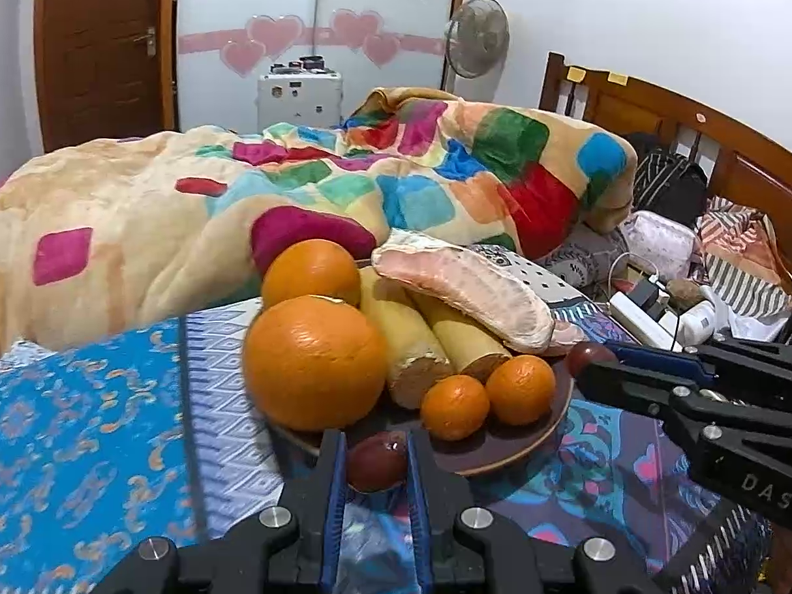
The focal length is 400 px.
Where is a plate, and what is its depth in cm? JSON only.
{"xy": [514, 454], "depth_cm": 16.9}
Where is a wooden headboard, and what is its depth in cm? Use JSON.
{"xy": [689, 135], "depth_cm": 89.6}
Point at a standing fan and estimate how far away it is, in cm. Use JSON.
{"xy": [477, 36], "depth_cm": 134.4}
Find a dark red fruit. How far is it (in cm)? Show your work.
Position in the image: (376, 469)
Opposite edges: (375, 432), (378, 491)
Size in the image = √((378 − 375)² + (491 − 432)²) = 59 px
True size ≈ 2.0 cm
Distance from the camera = focal length × true size / size in the image = 400 × 2.0 / 59 = 13.6 cm
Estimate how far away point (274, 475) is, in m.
0.18
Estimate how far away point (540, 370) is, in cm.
18.2
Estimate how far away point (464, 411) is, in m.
0.18
